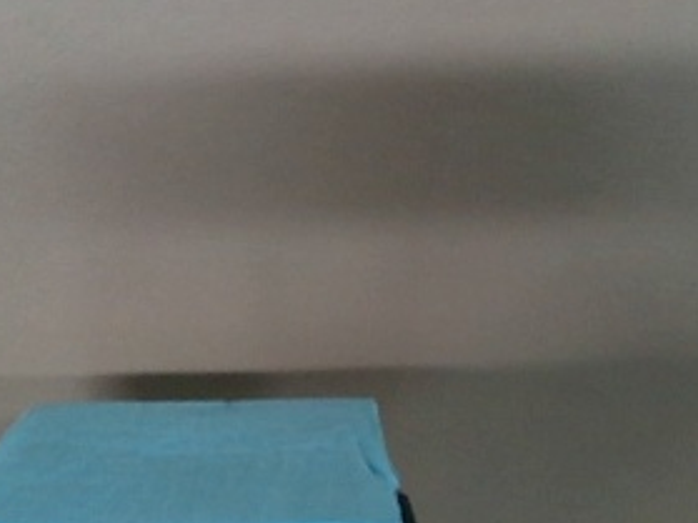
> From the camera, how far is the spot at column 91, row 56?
About 18.0 cm
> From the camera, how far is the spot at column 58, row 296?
About 19.4 cm
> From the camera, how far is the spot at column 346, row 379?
About 20.4 cm
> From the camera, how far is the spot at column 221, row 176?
About 18.9 cm
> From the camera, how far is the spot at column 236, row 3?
About 17.9 cm
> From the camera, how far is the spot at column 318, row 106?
About 18.6 cm
